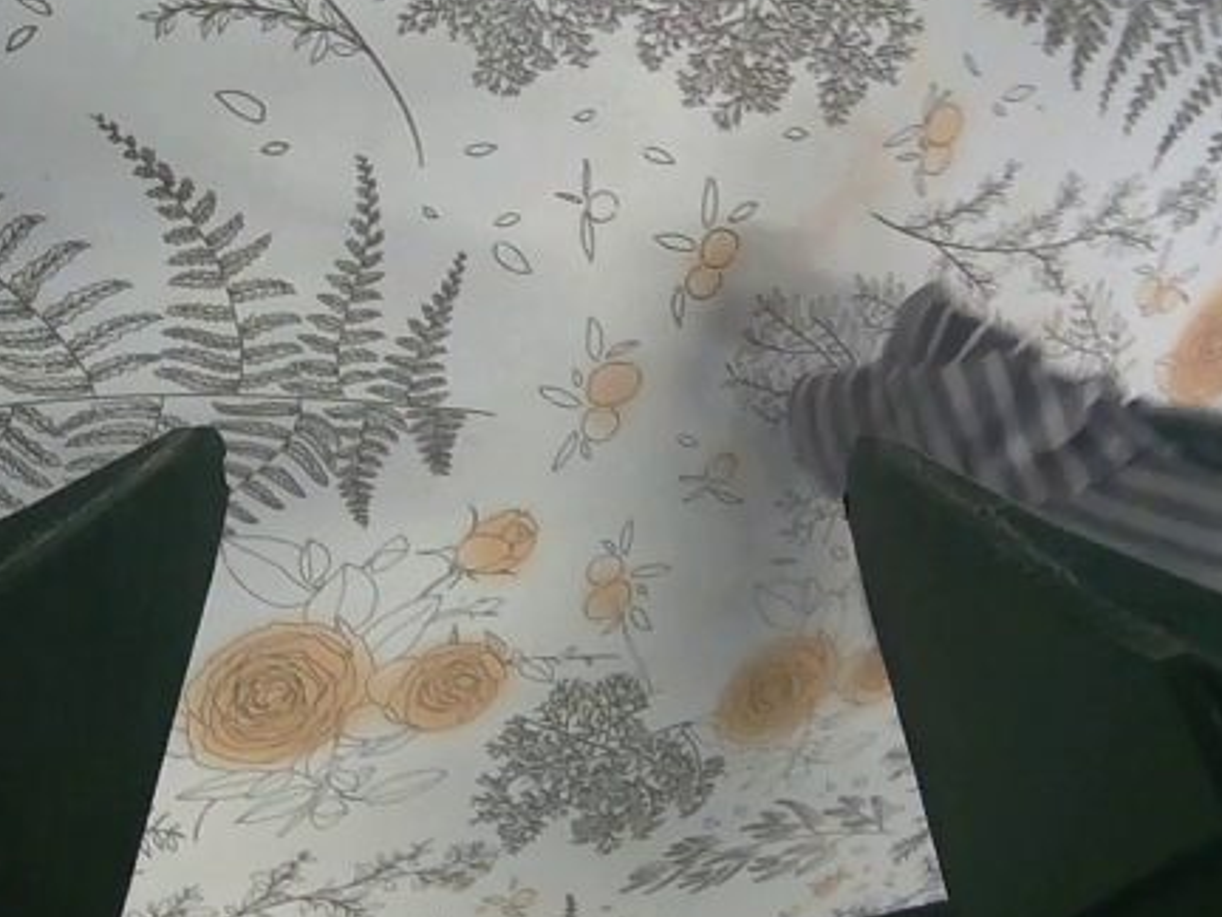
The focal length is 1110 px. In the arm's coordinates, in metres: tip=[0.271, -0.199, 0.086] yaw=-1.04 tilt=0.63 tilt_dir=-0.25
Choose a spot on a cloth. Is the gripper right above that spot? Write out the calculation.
Cloth: at (1209, 499)
Going straight down, the gripper lands at: (366, 281)
Gap right in the image ≈ 0.102 m
Gap up in the image ≈ -0.017 m
Image right, in the arm's axes = (cos(yaw), sin(yaw)) = (cos(-1.04), sin(-1.04)) = (0.506, -0.862)
Image up, in the arm's axes = (-sin(yaw), cos(yaw)) = (0.862, 0.506)
Move = gap right × image right + gap up × image up = 0.102 × (0.506, -0.862) + (-0.017) × (0.862, 0.506) = (0.037, -0.097) m
New position = tip + move = (0.271, -0.199) + (0.037, -0.097) = (0.308, -0.296) m
Length of the move = √(0.037² + (-0.097)²) = 0.104 m
Lined up (within 0.02 m)? 0.104 ≥ 0.02, so no
